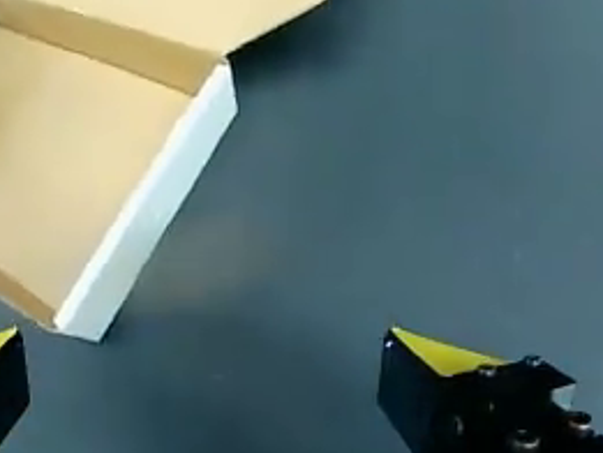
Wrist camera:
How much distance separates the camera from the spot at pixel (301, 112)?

25.1 centimeters

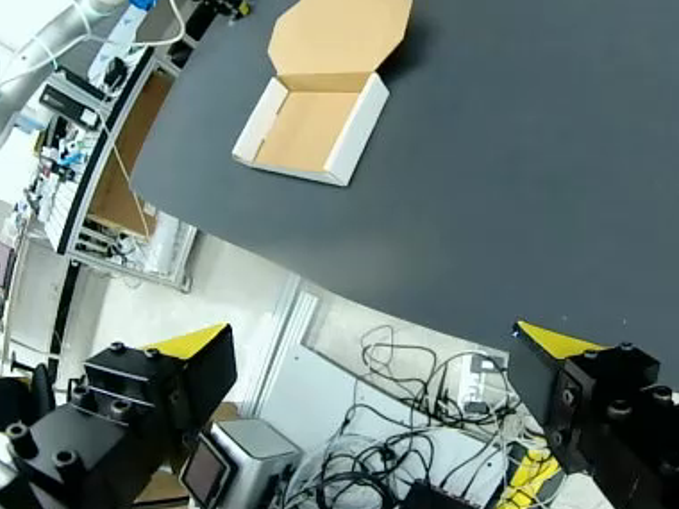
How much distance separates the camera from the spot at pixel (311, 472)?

105.3 centimeters

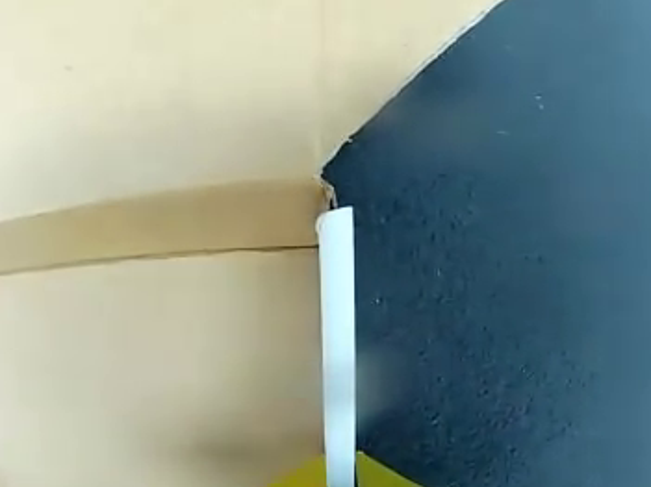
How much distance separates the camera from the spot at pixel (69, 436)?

9.8 centimeters

